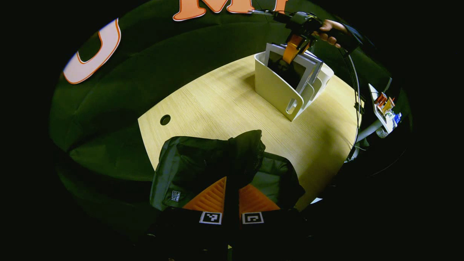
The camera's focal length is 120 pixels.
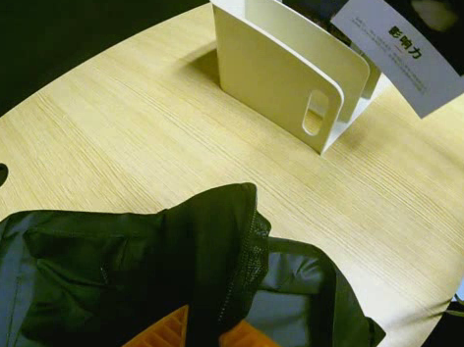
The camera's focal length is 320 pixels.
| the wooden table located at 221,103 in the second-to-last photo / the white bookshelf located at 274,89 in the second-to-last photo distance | 220 mm. |
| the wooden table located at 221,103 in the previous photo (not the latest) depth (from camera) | 487 mm. |
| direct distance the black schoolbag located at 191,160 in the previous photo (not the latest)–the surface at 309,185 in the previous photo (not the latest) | 411 mm. |
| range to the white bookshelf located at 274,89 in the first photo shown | 387 mm. |
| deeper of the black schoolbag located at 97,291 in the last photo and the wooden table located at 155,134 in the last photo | The wooden table. |
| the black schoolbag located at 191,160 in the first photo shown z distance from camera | 323 mm. |
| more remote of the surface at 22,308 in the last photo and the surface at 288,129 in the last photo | The surface at 288,129 in the last photo. |
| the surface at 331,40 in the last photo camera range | 386 mm. |
